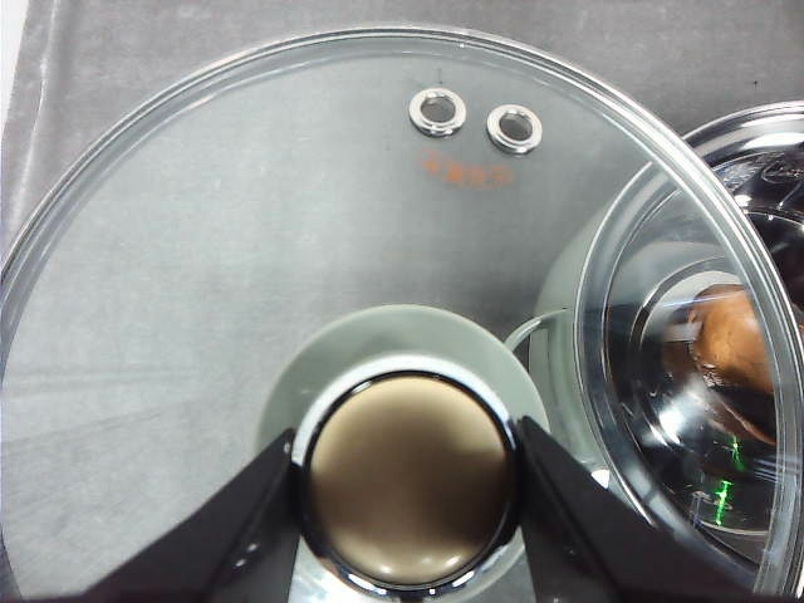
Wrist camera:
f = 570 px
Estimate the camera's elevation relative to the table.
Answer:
0.401 m
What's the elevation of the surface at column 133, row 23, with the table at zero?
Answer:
0.000 m
